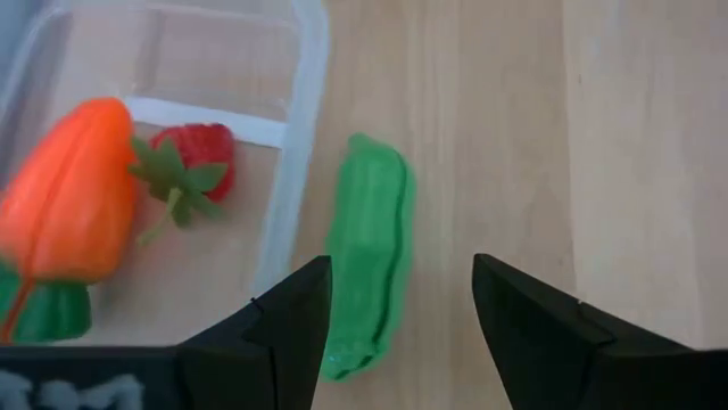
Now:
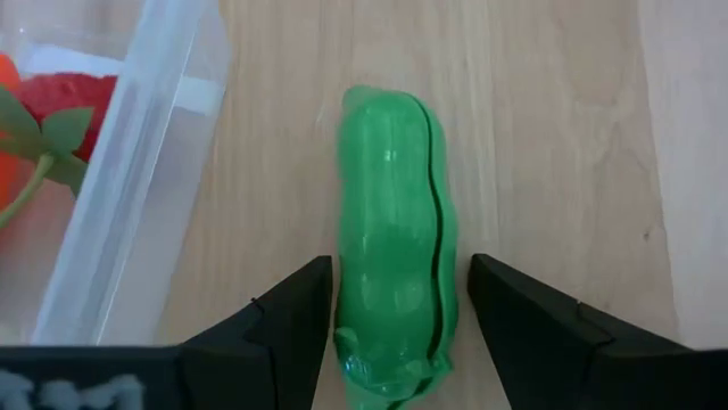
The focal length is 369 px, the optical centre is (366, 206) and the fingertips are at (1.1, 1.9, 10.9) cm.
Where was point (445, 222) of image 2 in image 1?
[403, 247]
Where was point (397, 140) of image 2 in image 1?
[378, 182]
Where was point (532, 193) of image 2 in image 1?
[479, 224]
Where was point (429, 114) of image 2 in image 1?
[405, 164]
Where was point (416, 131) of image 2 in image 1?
[393, 177]
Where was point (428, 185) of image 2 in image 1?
[394, 220]
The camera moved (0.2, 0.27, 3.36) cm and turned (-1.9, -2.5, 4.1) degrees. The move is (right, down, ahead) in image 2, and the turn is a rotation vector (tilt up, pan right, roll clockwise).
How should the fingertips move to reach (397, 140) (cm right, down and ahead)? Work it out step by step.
Match in image 1: (378, 182)
Lens distortion: small
Without the rotation = (378, 182) rotated by (1.9, 2.5, -4.1) degrees = (392, 168)
Disparity in y = 168 - 140 = 28 px
Pixels from centre = 168 - 206 = -38 px
Depth = (focal length × move down - pixels from centre × move ahead) / disparity = (369 × 0.27 - (-38) × 3.36) / 28 = (99.63 - (-127.68)) / 28 = 227.31 / 28 = 8.1 cm
Right of the camera = (x - centre x) × depth / focal length = (397 - 366) × 8.1 / 369 = 0.7 cm
Down from the camera = (y - centre y) × depth / focal length = (140 - 206) × 8.1 / 369 = -1.4 cm
Offset = (right, down, depth) - fingertips = (0.7, -1.4, 8.1) - (1.1, 1.9, 10.9) = (-0.4, -3.3, -2.8) cm
Between the fingers? no
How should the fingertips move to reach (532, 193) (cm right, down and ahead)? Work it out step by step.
Match in image 1: (479, 224)
Lens distortion: small
Without the rotation = (479, 224) rotated by (1.9, 2.5, -4.1) degrees = (497, 203)
Disparity in x = 497 - 532 = -35 px
Pixels from centre = 497 - 366 = 131 px
Depth = (focal length × move right - pixels from centre × move ahead) / disparity = (369 × 0.2 - 131 × 3.36) / (-35) = (73.8 - 440.16) / (-35) = -366.36 / (-35) = 10.5 cm
Right of the camera = (x - centre x) × depth / focal length = (532 - 366) × 10.5 / 369 = 4.7 cm
Down from the camera = (y - centre y) × depth / focal length = (193 - 206) × 10.5 / 369 = -0.4 cm
Offset = (right, down, depth) - fingertips = (4.7, -0.4, 10.5) - (1.1, 1.9, 10.9) = (3.6, -2.3, -0.4) cm
Between the fingers? no
